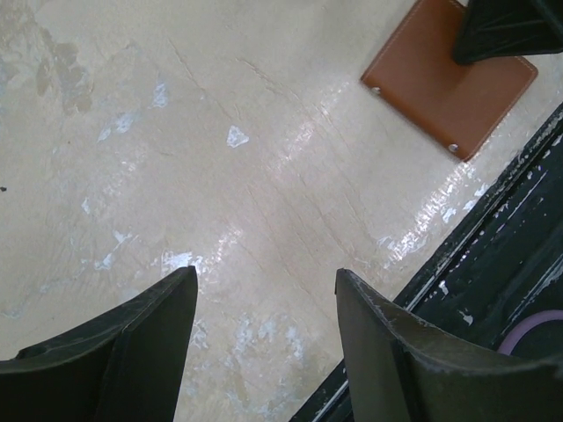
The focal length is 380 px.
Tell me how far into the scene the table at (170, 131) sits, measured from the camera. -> 30.2 cm
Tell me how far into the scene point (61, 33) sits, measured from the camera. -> 30.3 cm
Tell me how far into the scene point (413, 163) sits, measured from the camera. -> 29.7 cm
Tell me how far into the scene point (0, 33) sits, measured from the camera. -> 30.4 cm
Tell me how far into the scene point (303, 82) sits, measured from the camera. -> 29.8 cm
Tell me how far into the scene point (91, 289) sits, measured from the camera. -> 30.7 cm
